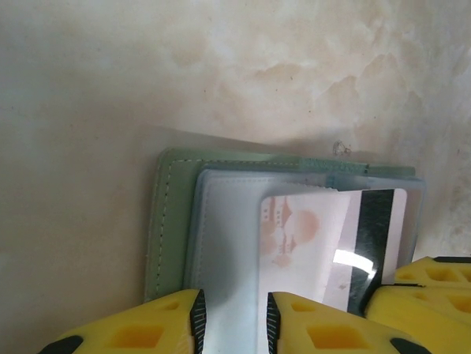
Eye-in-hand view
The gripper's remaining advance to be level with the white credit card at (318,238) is 0.026 metres.
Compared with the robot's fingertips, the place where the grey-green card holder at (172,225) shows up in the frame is higher.
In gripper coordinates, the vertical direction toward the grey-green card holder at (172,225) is up.
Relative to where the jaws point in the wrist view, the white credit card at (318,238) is 0.007 metres up.
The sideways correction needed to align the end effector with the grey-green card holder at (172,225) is 0.019 metres left.
